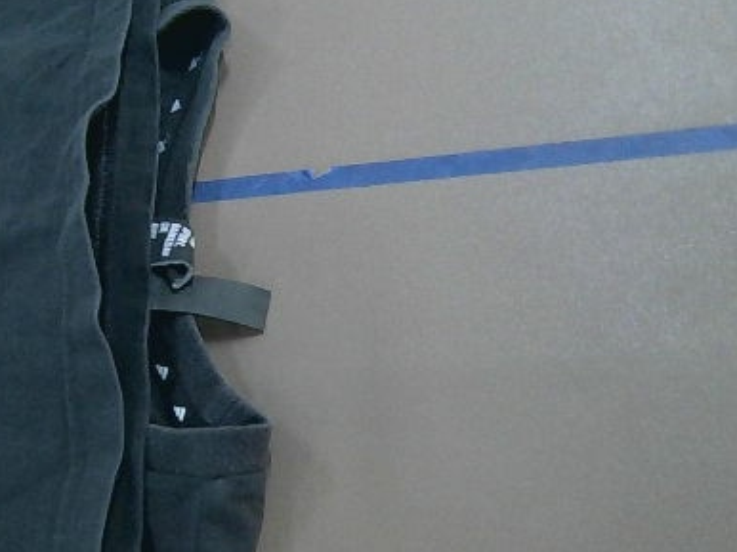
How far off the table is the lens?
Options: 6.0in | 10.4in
10.4in
